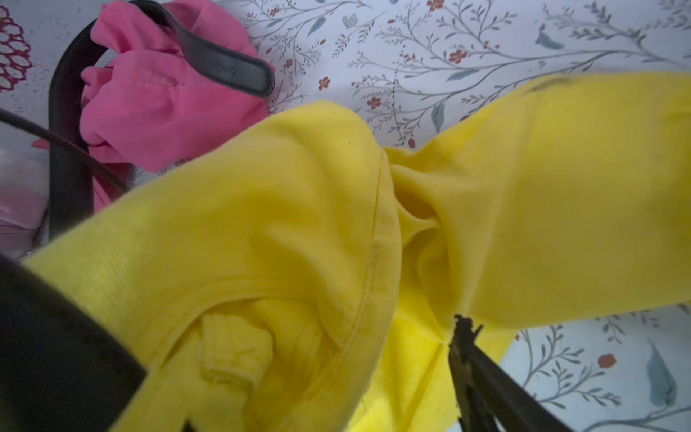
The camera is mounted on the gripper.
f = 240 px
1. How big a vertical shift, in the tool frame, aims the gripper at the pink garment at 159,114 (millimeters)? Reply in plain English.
Relative to where the jaws point in the wrist view, the pink garment at 159,114 is 58 mm up.
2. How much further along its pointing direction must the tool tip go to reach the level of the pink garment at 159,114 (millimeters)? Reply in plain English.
To be level with the pink garment at 159,114, the gripper must still advance 222 mm.
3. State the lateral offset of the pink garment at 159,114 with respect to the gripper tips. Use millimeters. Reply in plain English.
Laterally, the pink garment at 159,114 lies away from the gripper tips by 208 mm left.
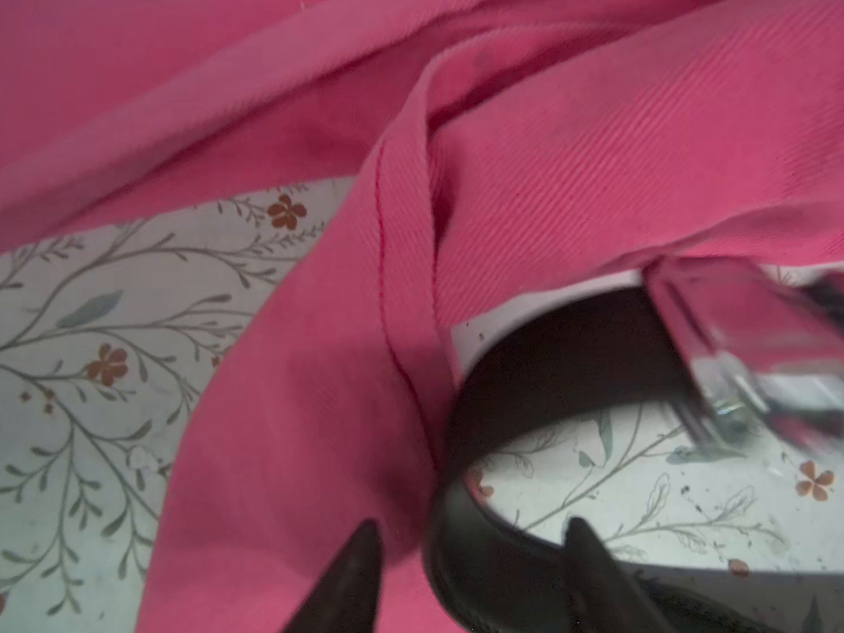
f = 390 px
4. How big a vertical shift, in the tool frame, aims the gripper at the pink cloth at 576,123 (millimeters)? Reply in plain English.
Relative to where the jaws point in the wrist view, the pink cloth is 85 mm up.
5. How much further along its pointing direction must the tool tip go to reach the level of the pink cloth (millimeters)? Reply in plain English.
To be level with the pink cloth, the gripper must still advance 35 mm.
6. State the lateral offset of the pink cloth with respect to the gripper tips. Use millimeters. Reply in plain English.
Laterally, the pink cloth lies away from the gripper tips by 22 mm right.
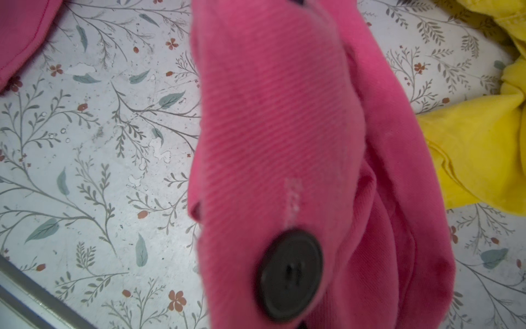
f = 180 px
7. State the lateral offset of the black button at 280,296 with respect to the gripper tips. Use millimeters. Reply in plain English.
Laterally, the black button at 280,296 lies away from the gripper tips by 6 mm right.
